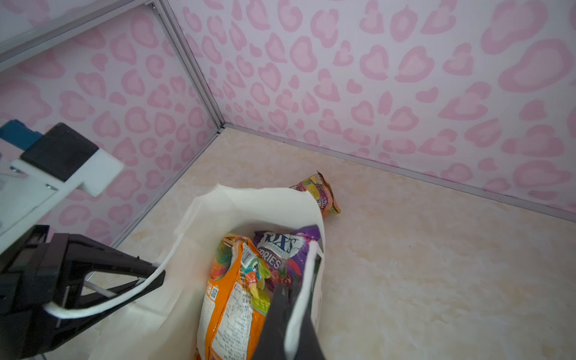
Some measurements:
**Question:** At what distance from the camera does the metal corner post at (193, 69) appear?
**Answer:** 666 mm or so.

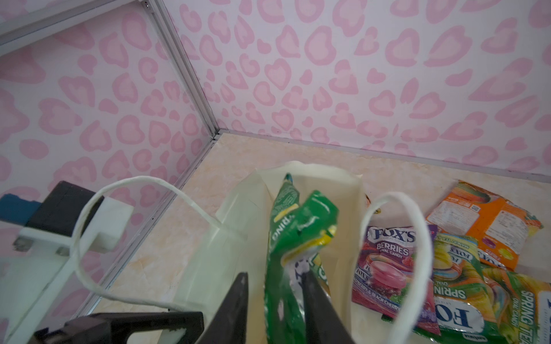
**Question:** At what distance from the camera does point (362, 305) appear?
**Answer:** 332 mm or so.

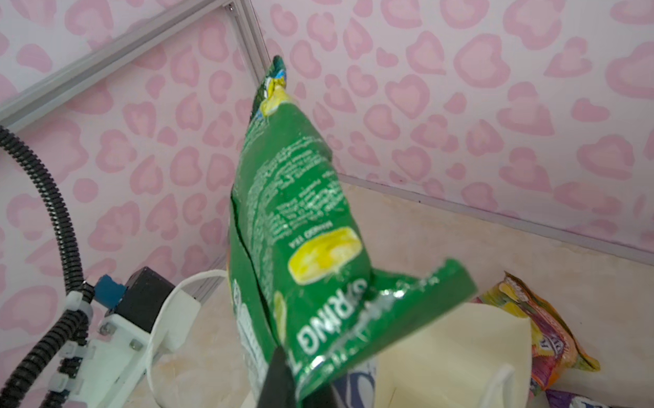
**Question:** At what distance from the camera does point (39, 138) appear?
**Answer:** 432 mm or so.

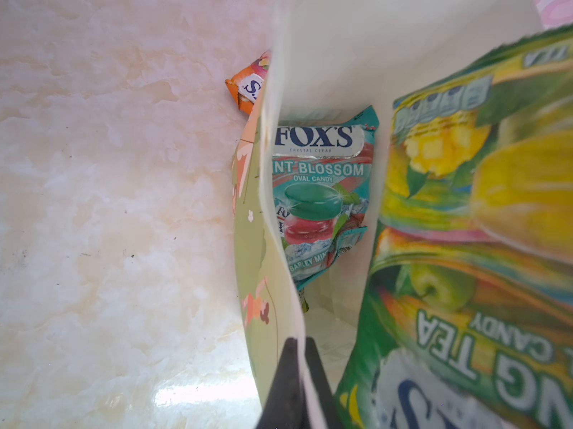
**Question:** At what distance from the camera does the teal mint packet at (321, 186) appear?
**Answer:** 212 mm or so.

